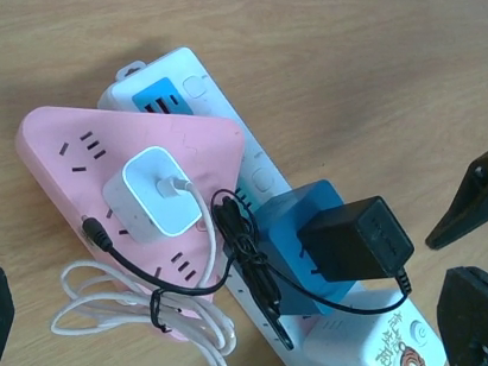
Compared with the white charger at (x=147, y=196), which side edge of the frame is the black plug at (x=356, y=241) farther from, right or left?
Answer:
Left.
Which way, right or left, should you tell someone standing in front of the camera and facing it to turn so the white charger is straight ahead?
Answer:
Right.
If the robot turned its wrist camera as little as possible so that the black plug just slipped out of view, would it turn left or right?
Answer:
Left.
